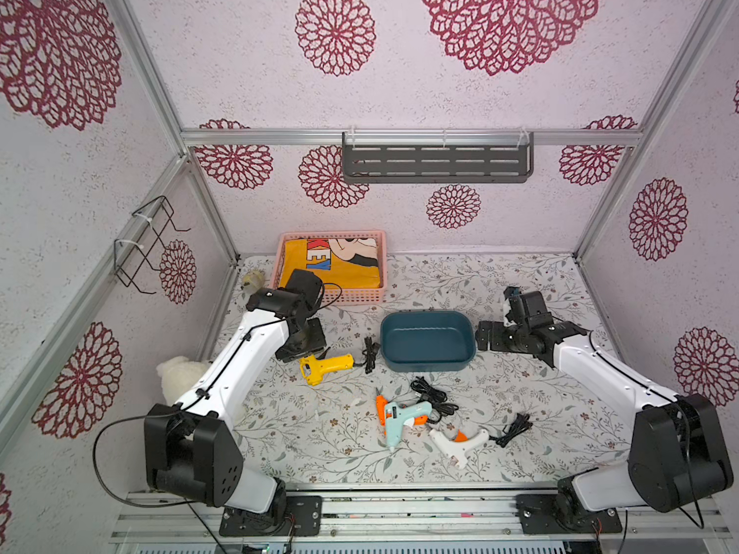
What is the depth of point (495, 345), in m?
0.81
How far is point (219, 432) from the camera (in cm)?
41.3
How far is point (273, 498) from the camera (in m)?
0.65
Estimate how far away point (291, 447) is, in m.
0.85
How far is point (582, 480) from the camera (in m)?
0.64
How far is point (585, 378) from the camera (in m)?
0.57
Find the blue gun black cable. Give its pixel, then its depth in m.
(438, 400), 0.891 m
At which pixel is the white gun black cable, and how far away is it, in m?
(521, 423), 0.868 m
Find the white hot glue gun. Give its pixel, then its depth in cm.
(456, 450), 82.7 cm
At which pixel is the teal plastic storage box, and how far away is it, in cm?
(409, 341), 103.1 cm
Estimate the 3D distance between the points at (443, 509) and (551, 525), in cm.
21.7
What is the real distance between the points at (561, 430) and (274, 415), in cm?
68.9
